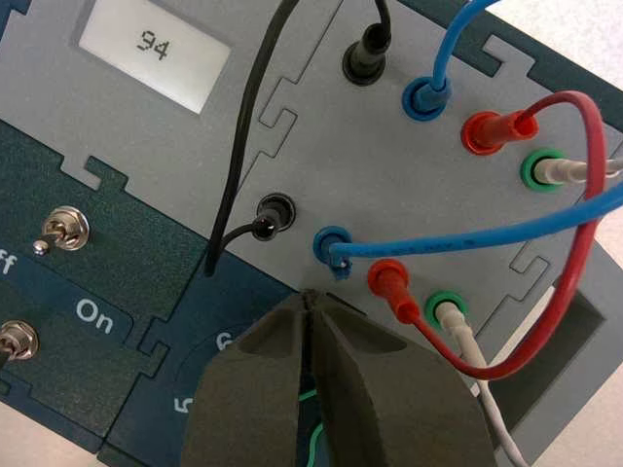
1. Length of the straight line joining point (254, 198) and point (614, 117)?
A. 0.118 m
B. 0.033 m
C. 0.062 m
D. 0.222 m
A
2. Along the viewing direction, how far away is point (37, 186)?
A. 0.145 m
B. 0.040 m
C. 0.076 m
A
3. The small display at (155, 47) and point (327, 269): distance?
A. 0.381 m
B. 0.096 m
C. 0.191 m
B
